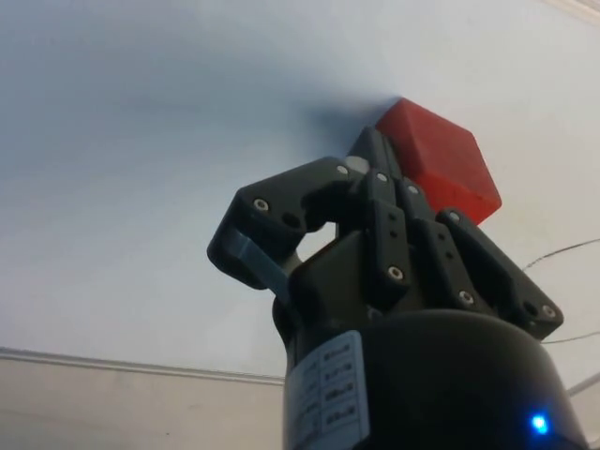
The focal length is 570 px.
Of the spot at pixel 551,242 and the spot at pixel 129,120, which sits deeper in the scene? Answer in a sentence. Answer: In this photo, of the spot at pixel 551,242 and the spot at pixel 129,120, the more distant one is the spot at pixel 551,242.
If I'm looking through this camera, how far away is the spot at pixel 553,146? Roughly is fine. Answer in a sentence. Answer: Relative to the camera, the spot at pixel 553,146 sits at a depth of 297 mm.
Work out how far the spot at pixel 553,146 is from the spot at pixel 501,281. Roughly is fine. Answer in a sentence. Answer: In the real scene, the spot at pixel 553,146 and the spot at pixel 501,281 are separated by 156 mm, point to point.
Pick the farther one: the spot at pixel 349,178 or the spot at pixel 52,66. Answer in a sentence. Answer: Comparing the spot at pixel 349,178 with the spot at pixel 52,66, the object at greater depth is the spot at pixel 52,66.
